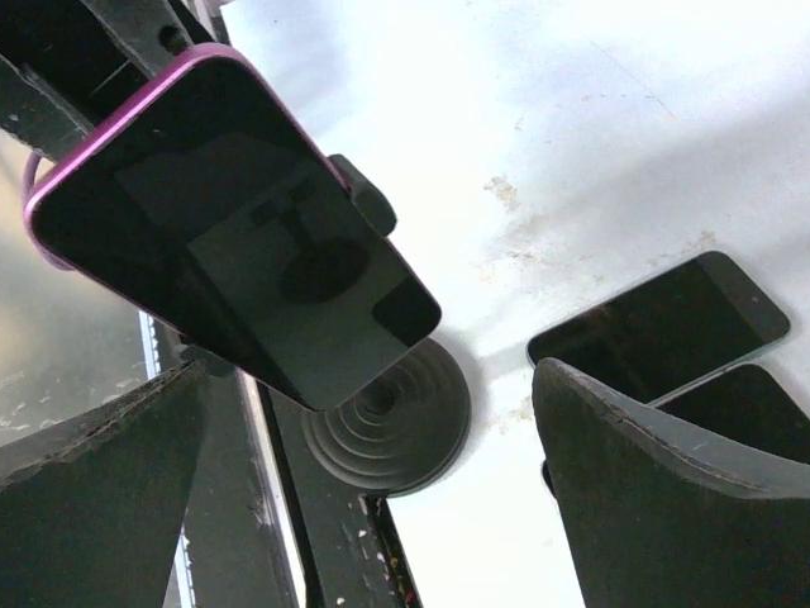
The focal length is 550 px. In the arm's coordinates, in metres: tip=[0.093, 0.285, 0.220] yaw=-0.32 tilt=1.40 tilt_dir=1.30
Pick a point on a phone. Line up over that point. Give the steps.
Phone: pixel (194, 209)
Spot straight below the gripper: (453, 501)
Gap right in the image ≈ -0.040 m
Gap up in the image ≈ 0.037 m
Image right, in the arm's axes = (cos(yaw), sin(yaw)) = (cos(-0.32), sin(-0.32)) = (0.949, -0.315)
Image up, in the arm's axes = (-sin(yaw), cos(yaw)) = (0.315, 0.949)
Move = gap right * image right + gap up * image up = -0.040 * (0.949, -0.315) + 0.037 * (0.315, 0.949) = (-0.026, 0.048) m
Target = tip + move = (0.093, 0.285) + (-0.026, 0.048) = (0.067, 0.333) m
Distance to move = sqrt((-0.026)^2 + 0.048^2) = 0.055 m
Lined up before the move (within 0.02 m)? 0.055 >= 0.02, so no
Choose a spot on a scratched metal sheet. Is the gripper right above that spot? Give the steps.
Scratched metal sheet: pixel (596, 138)
Spot straight below the gripper: (453, 501)
Gap right in the image ≈ 0.133 m
Gap up in the image ≈ 0.267 m
Image right, in the arm's axes = (cos(yaw), sin(yaw)) = (cos(-0.32), sin(-0.32)) = (0.949, -0.315)
Image up, in the arm's axes = (-sin(yaw), cos(yaw)) = (0.315, 0.949)
Move = gap right * image right + gap up * image up = 0.133 * (0.949, -0.315) + 0.267 * (0.315, 0.949) = (0.210, 0.211) m
Target = tip + move = (0.093, 0.285) + (0.210, 0.211) = (0.303, 0.496) m
Distance to move = sqrt(0.210^2 + 0.211^2) = 0.298 m
Lined up (within 0.02 m)? 0.298 >= 0.02, so no
